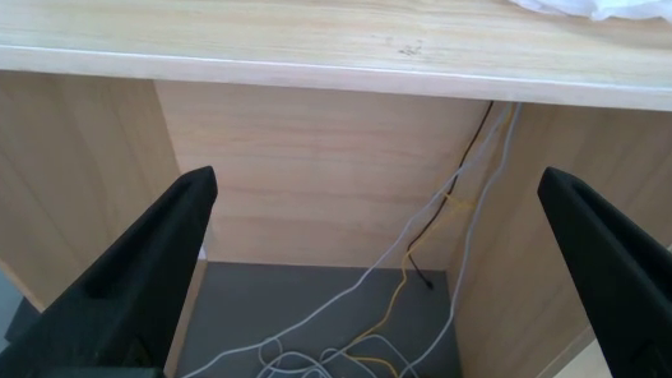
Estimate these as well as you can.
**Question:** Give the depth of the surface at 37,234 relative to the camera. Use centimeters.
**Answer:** About 57.4 centimeters.

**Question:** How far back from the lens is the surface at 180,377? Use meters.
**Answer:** About 1.067 meters.

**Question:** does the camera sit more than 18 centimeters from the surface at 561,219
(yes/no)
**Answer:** No.

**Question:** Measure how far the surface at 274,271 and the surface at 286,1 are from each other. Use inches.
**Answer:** About 38.4 inches.

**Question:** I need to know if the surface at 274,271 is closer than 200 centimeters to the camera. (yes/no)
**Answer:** Yes.

